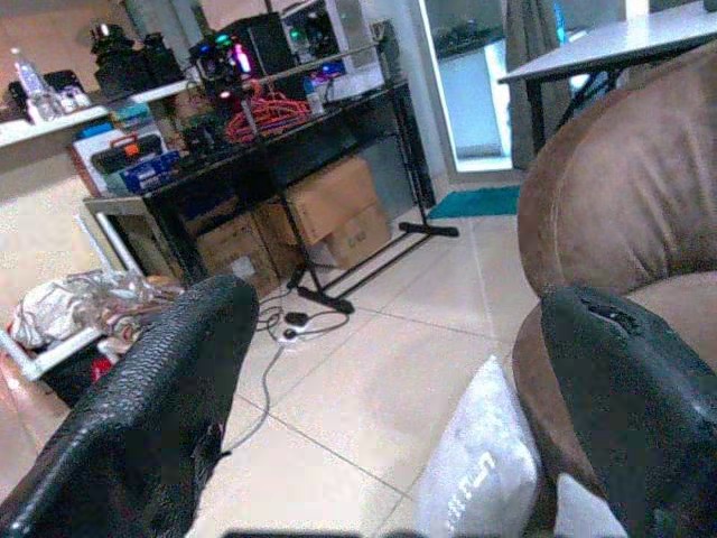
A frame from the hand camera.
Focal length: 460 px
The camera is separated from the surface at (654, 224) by 72.0 cm.
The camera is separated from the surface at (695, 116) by 69.3 cm.
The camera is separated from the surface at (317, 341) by 153.8 cm.
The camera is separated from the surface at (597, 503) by 49.4 cm.
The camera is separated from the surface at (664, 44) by 82.5 cm.
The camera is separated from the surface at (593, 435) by 8.3 cm.
